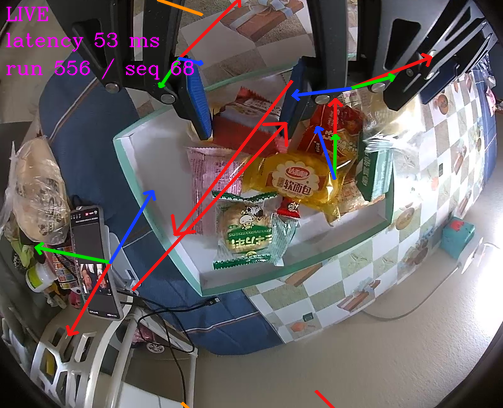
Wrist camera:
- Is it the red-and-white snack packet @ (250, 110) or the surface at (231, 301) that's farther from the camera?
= surface at (231, 301)
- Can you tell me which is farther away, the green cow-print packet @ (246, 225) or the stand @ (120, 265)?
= stand
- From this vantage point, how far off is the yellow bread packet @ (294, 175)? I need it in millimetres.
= 165
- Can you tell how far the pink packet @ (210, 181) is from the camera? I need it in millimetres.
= 176
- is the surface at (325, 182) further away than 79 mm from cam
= yes
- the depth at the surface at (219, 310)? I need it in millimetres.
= 286
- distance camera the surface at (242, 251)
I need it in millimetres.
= 179
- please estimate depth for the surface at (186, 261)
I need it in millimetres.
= 238
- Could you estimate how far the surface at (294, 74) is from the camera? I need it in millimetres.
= 76
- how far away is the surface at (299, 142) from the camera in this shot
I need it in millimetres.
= 195
